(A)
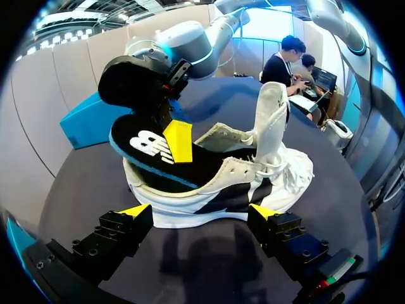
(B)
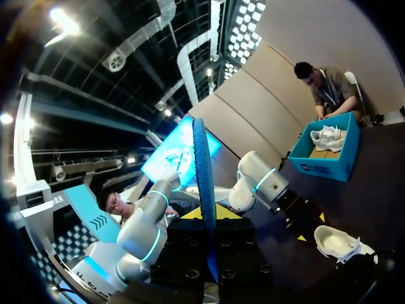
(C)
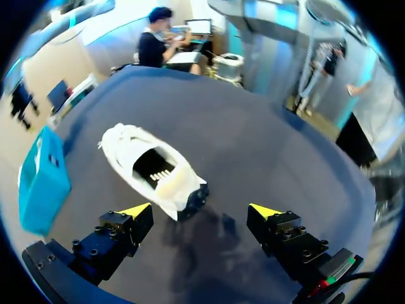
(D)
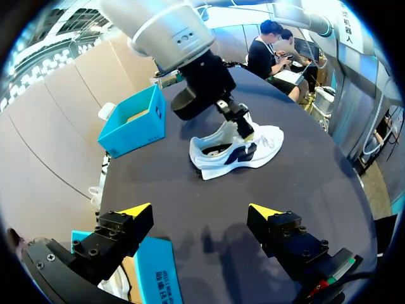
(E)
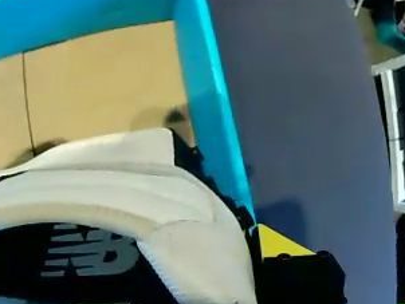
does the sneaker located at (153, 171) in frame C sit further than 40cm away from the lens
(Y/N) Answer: N.
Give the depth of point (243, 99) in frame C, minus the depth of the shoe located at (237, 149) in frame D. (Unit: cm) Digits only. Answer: 7.0
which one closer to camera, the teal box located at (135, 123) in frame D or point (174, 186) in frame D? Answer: point (174, 186) in frame D
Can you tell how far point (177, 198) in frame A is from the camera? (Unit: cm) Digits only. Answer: 12.9
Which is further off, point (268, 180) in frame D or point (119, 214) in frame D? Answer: point (268, 180) in frame D
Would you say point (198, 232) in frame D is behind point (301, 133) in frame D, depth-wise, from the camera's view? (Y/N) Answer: N.
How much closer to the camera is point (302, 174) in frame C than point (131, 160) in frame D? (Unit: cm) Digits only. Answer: 28.1
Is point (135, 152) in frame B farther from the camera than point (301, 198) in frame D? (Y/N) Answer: Y.
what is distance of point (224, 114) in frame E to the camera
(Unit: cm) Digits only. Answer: 21.9
